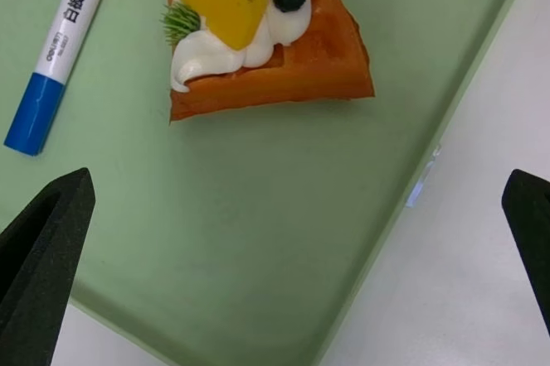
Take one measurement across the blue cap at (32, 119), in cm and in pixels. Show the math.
Physical size ≈ 3.8 cm
Opposite edges: (20, 152), (49, 78)
Apparent size = √((49 − 20)² + (152 − 78)²) = 79 px
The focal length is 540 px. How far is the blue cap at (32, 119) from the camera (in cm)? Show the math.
Depth = focal length × physical size ÷ apparent size = 540 × 3.8 ÷ 79 = 26.0 cm
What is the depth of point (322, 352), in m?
0.233
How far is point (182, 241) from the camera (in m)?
0.250
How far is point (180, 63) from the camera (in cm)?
21.1
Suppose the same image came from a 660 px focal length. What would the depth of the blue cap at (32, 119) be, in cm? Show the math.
Depth = focal length × physical size ÷ apparent size = 660 × 3.8 ÷ 79 = 31.7 cm
